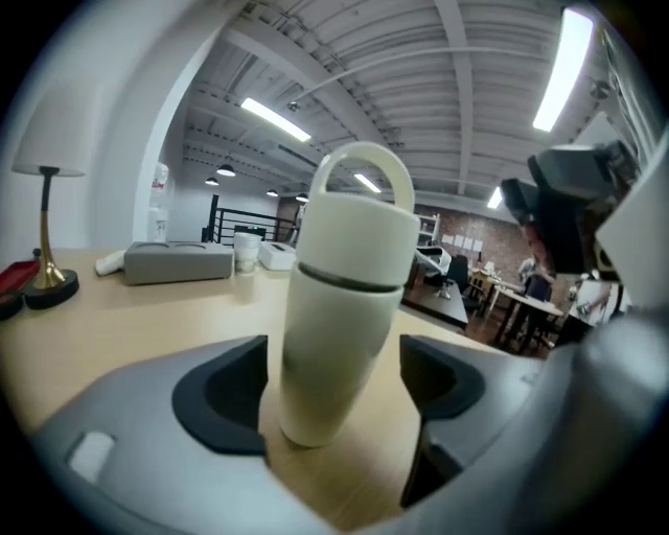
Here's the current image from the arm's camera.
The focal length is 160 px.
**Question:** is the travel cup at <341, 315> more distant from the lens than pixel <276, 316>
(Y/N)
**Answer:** N.

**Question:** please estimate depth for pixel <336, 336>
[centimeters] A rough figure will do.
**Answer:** 7 cm.

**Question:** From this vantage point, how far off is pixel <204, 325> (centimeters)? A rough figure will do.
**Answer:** 18 cm.

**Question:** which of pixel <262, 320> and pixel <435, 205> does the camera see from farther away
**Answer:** Pixel <435, 205>.

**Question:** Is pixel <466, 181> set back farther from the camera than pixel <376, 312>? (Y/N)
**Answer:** Y.

